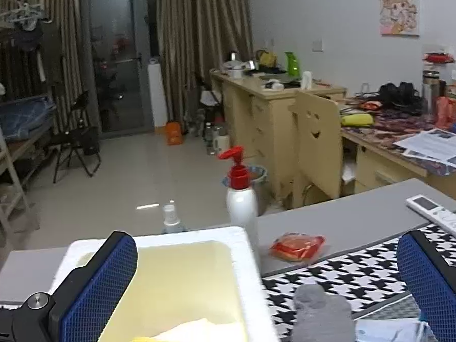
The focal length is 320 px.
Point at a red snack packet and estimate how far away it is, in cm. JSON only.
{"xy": [296, 248], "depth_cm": 46.7}
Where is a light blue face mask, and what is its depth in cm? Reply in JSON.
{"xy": [375, 336], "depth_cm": 29.9}
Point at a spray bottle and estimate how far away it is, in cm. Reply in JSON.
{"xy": [242, 204], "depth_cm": 38.6}
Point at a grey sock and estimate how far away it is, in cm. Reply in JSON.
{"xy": [324, 326], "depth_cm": 32.9}
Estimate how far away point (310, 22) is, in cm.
235.6
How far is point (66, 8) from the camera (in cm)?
286.5
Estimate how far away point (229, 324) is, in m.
0.282
